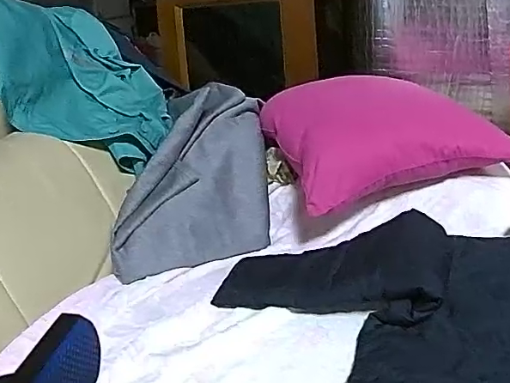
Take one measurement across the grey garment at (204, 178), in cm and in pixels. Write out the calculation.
Physical size ≈ 23.2 cm
Endpoints: (132, 185), (266, 173)
Apparent size = √((266 - 132)² + (185 - 173)²) = 135 px
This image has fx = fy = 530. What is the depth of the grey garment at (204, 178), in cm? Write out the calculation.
Distance from the camera = focal length × physical size / apparent size = 530 × 23.2 / 135 = 91.1 cm
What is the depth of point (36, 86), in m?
0.83
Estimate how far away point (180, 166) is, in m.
0.89
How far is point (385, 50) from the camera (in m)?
1.32
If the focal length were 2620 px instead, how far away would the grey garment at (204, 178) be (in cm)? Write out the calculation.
Distance from the camera = focal length × physical size / apparent size = 2620 × 23.2 / 135 = 450.3 cm
